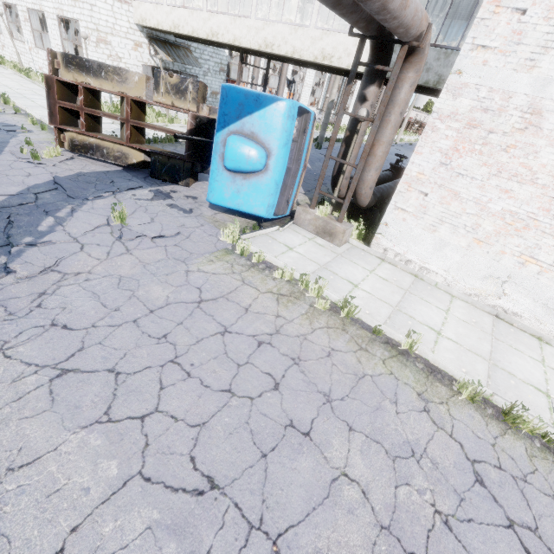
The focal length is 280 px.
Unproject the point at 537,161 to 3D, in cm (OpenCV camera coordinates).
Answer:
(535, -238, 570)

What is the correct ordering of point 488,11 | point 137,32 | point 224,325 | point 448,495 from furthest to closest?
point 137,32, point 488,11, point 224,325, point 448,495

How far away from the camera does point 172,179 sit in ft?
31.0

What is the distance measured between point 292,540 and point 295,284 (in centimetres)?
429

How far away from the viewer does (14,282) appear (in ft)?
15.1

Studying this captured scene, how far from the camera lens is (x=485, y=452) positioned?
394cm

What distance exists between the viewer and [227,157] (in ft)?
21.6

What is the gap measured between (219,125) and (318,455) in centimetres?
691

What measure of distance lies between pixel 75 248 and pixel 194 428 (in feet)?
14.9

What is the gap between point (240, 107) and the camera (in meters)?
6.38

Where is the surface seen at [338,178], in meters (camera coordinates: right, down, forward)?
(1.94, -3.08, 8.69)

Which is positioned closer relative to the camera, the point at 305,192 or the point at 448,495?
the point at 448,495

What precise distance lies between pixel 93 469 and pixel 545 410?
6860 mm

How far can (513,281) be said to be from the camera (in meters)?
6.64

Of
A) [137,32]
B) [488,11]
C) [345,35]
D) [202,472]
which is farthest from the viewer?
[137,32]

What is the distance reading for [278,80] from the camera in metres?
28.1

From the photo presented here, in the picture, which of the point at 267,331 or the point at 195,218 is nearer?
the point at 267,331

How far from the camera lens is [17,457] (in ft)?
9.21

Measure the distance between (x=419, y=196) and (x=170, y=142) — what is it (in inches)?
470

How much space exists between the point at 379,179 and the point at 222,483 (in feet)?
38.3

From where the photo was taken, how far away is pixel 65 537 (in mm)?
2436

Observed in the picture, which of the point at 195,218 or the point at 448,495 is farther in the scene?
the point at 195,218

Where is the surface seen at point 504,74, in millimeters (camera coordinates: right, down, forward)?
(4550, -4047, 5547)
